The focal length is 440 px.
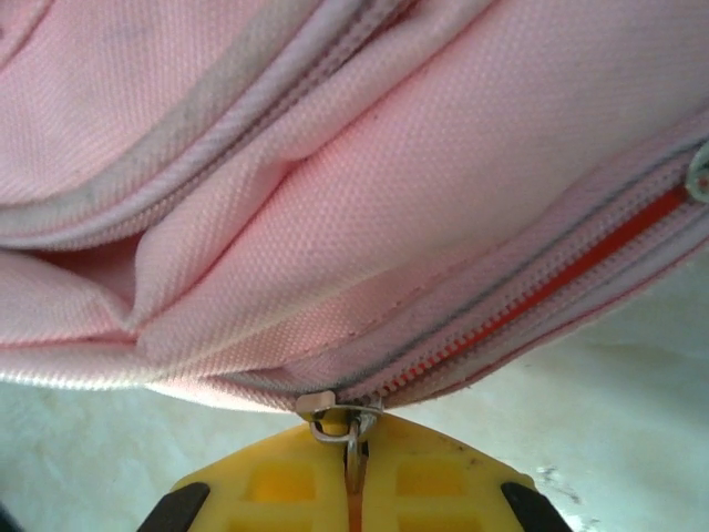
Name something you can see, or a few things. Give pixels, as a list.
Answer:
- orange zipper [554,283]

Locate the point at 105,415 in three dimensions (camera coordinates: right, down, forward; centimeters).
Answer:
(-14.3, 8.3, 24.9)

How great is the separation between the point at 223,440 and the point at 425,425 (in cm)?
10.3

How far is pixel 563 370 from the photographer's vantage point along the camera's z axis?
0.133 m

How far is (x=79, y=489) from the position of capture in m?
0.261

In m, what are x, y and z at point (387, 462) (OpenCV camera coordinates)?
(0.005, 0.031, 0.070)

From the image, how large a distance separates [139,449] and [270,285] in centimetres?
21.7

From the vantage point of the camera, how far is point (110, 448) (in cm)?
24.7

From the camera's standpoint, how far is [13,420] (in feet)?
0.986

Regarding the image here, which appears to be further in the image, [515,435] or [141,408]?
[141,408]

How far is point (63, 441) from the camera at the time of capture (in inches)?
10.64

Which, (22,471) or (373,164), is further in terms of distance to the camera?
(22,471)

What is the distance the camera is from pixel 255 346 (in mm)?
80

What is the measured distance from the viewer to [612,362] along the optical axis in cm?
12.7

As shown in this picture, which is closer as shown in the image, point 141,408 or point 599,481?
point 599,481

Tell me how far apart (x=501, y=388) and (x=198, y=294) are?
10.9 cm

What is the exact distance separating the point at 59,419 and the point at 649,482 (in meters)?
0.311

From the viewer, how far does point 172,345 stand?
0.069 metres
